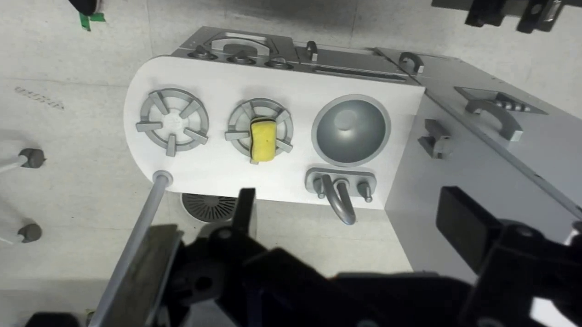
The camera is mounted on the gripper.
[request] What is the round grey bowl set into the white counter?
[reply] A toy sink
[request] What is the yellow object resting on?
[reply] The yellow object is on one of the grey stove burners.
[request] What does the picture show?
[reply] A toy kitchen with a white countertop, seen from above by a camera near a dark gripper.
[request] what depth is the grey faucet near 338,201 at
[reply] 61.5 cm
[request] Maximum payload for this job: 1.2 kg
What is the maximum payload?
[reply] 1.2 kg
